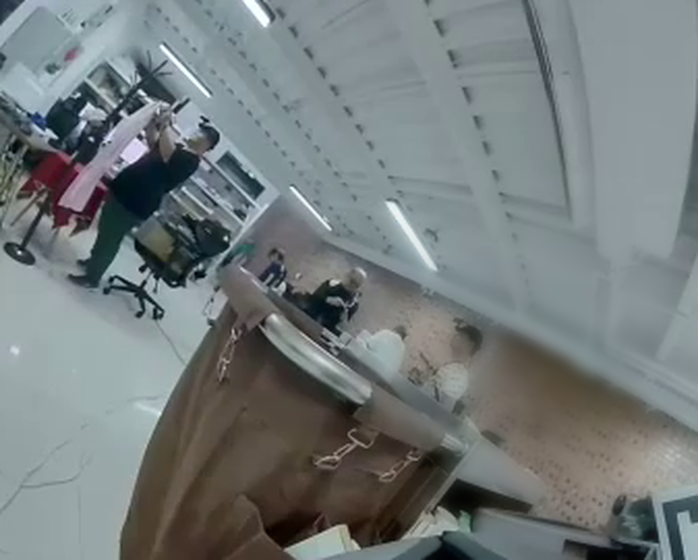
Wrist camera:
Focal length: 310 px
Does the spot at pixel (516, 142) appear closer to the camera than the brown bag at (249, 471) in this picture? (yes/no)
No.
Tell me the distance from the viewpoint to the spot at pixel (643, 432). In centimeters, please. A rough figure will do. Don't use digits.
One hundred eighty-three centimetres.
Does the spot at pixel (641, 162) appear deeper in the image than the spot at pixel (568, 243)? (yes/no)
No.
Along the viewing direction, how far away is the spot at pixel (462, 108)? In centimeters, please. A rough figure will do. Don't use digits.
One hundred ninety-seven centimetres.
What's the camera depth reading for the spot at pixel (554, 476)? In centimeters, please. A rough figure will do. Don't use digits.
Two hundred six centimetres.
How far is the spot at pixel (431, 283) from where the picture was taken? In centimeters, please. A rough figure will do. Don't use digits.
Four hundred thirty-six centimetres.
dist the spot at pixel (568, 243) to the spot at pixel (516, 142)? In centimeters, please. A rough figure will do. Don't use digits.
Ninety-five centimetres.
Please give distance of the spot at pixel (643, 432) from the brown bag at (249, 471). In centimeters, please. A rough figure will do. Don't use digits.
Three hundred forty-two centimetres.
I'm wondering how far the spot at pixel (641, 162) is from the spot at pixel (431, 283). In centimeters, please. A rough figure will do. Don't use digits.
Three hundred thirty-nine centimetres.
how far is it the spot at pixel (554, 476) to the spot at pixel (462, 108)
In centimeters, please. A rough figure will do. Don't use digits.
Three hundred sixteen centimetres.
